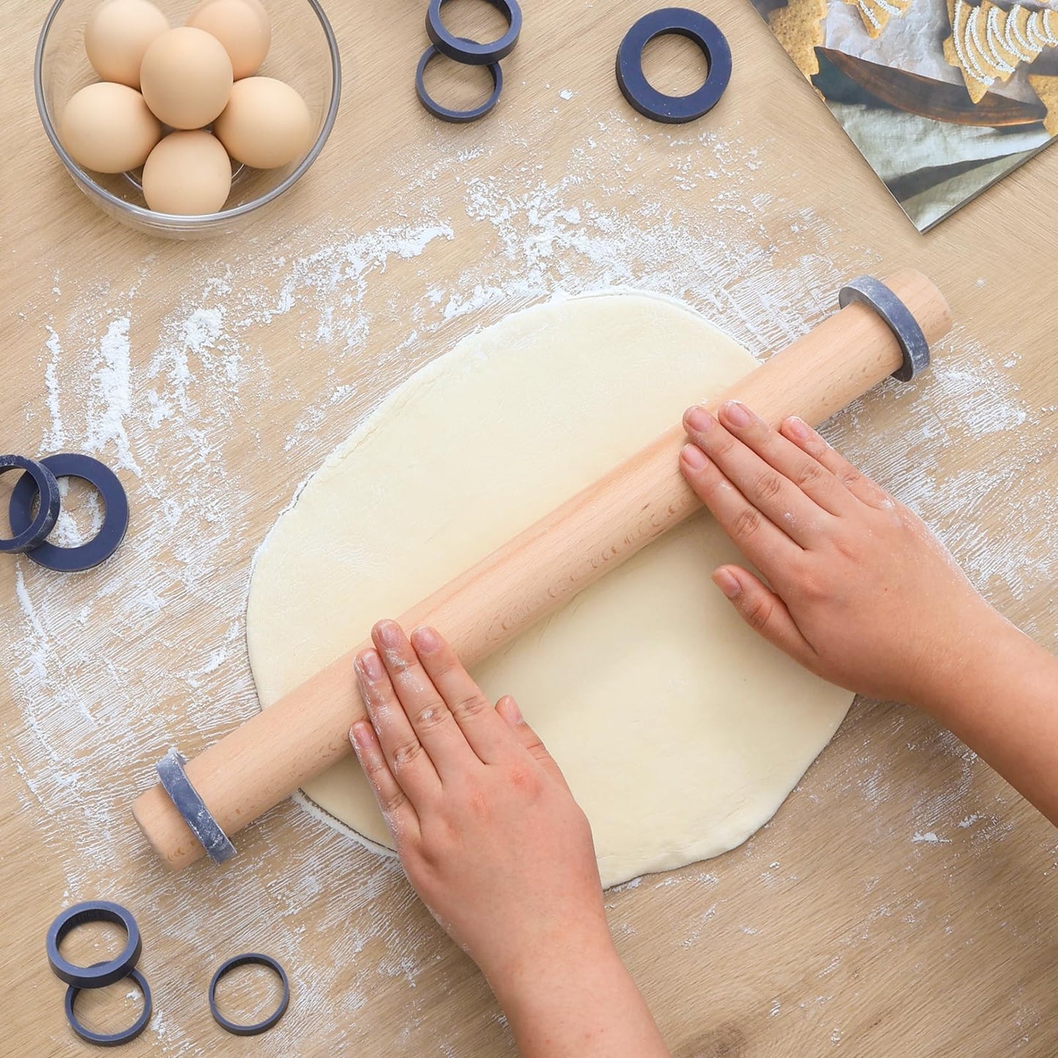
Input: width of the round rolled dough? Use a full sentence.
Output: Width-wise, the round rolled dough comes in at 266 mm.
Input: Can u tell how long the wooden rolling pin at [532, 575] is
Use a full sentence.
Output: Measured along its longest side, the wooden rolling pin at [532, 575] is about 423 mm.
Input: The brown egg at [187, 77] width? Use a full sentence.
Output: The estimated width of the brown egg at [187, 77] is 45 mm.
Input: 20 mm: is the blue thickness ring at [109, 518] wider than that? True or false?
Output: true
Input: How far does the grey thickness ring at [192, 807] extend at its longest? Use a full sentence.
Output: The true length of the grey thickness ring at [192, 807], not its pixel size, is 52 mm.
